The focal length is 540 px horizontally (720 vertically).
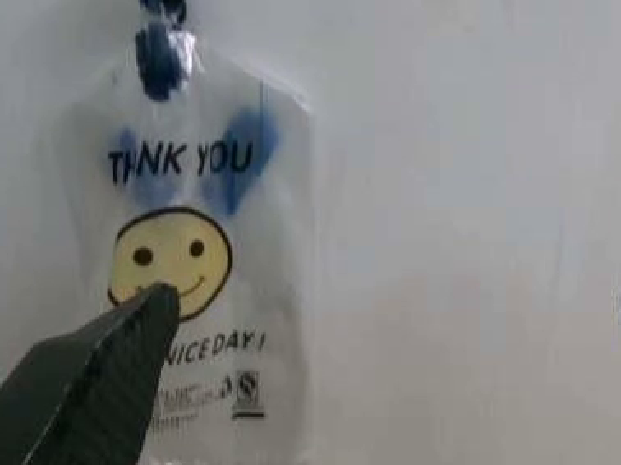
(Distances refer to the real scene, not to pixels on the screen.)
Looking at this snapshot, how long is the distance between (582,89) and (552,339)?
197 mm

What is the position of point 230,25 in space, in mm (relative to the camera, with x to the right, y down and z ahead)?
(-76, -150, 539)

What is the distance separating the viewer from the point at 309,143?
540 millimetres

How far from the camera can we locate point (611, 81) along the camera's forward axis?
0.518 m

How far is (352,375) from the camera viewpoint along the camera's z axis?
1.909 feet

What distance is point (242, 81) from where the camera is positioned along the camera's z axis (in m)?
0.536

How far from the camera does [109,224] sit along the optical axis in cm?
56.3

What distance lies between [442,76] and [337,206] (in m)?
0.142

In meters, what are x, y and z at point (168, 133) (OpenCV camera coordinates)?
(-0.131, -0.067, 0.511)

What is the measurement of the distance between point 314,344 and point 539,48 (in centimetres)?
32.1

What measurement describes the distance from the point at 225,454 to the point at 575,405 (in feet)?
1.294

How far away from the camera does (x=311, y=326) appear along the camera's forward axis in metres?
0.576

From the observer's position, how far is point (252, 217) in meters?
0.563

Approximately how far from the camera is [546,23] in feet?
1.693

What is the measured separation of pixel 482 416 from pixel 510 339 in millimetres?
74

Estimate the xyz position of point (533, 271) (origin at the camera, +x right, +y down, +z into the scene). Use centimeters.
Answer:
(23.6, 3.1, 55.1)

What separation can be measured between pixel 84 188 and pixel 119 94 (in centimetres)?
8.4

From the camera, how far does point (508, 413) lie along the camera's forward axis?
1.889 ft
